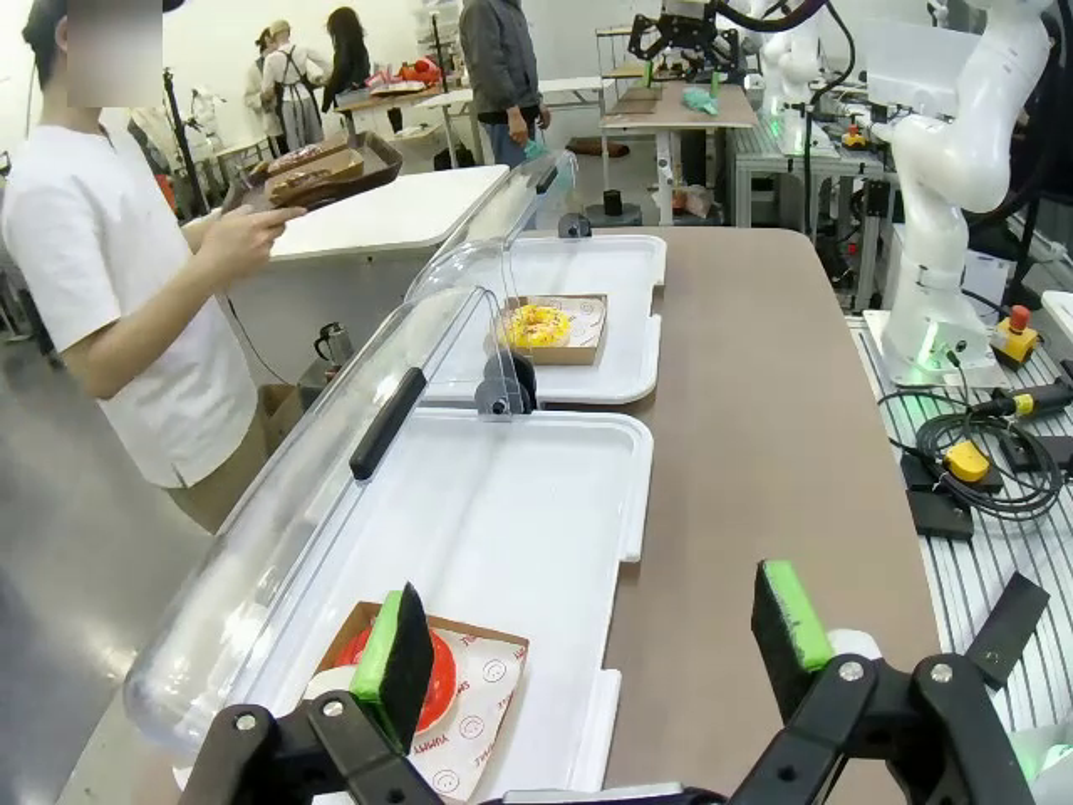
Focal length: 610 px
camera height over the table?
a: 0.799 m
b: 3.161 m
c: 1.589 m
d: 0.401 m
d
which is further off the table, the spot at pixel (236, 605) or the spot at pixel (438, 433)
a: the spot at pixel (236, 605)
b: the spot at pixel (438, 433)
a
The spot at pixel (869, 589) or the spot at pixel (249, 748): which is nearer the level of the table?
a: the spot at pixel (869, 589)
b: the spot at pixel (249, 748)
a
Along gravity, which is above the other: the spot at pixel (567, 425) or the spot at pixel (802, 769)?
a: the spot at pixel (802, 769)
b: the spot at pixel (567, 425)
a
